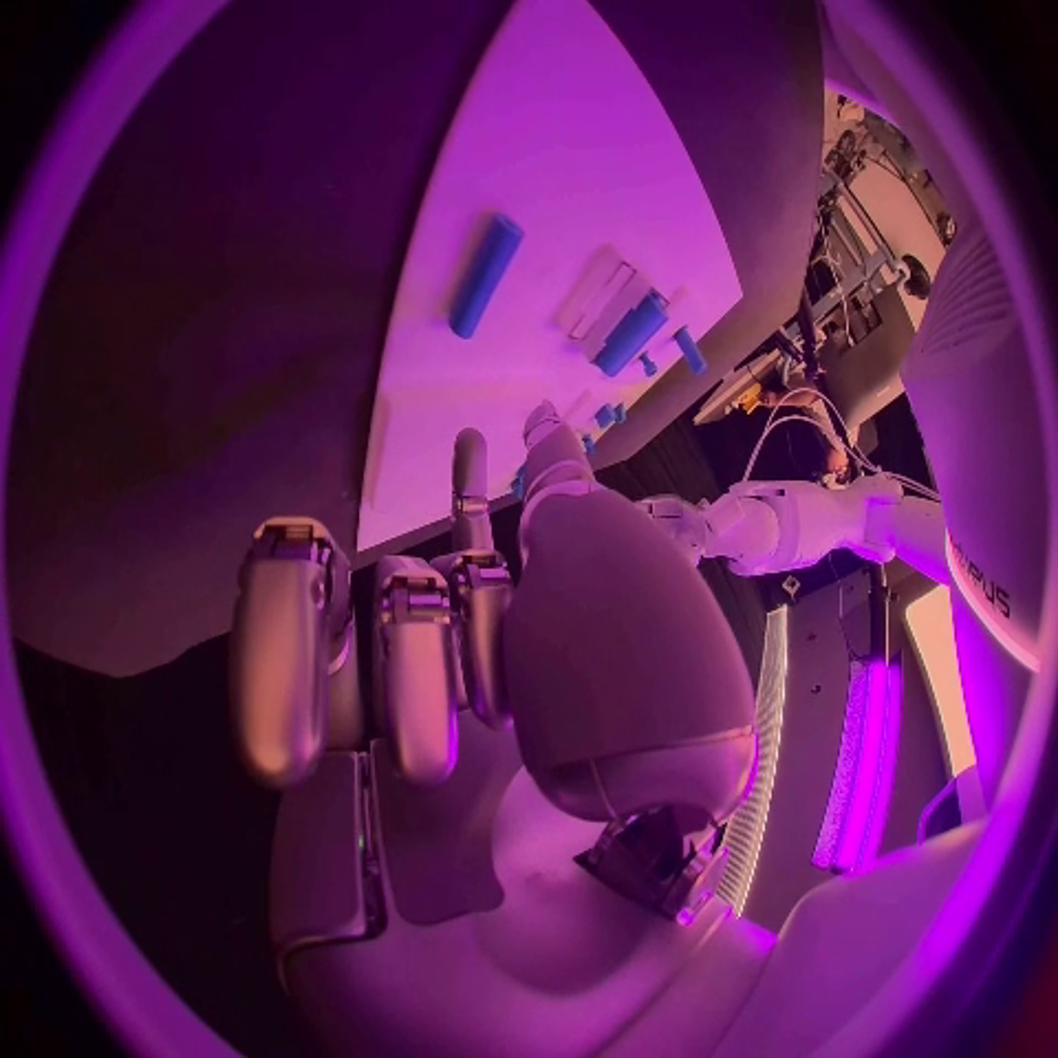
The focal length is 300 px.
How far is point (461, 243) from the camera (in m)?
0.101
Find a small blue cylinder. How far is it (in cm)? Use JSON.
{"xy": [501, 241], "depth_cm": 9.6}
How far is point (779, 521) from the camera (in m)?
0.319
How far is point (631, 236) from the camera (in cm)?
13.5
